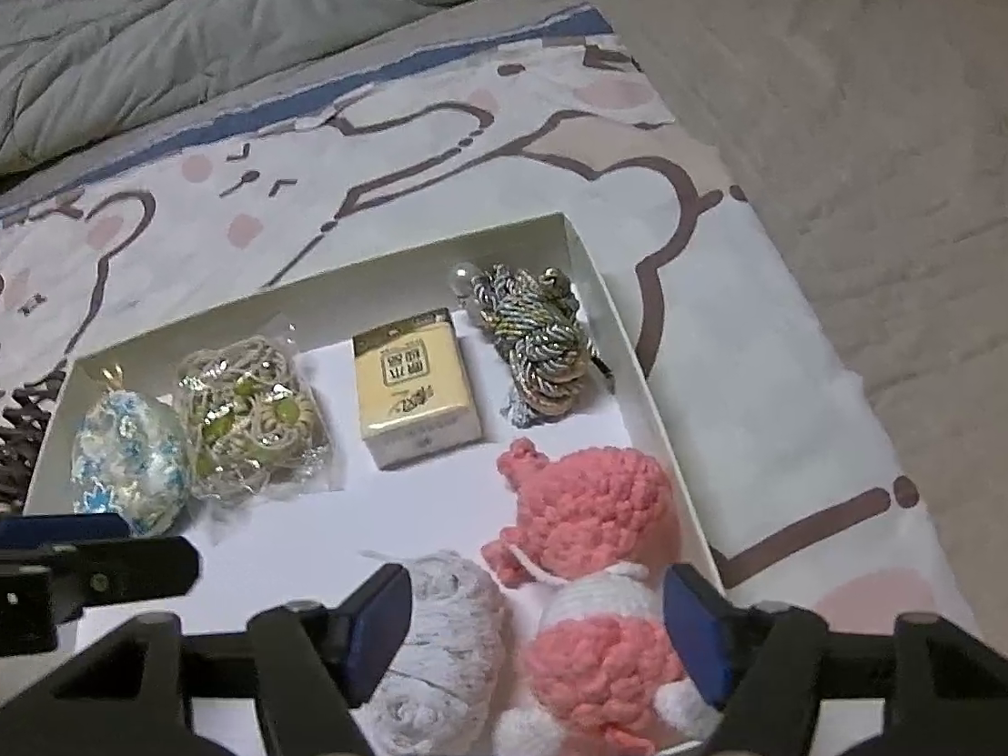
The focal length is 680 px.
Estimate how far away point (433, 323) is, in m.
0.34
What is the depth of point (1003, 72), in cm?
50.5
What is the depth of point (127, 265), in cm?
46.9
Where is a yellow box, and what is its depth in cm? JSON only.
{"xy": [415, 399], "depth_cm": 31.1}
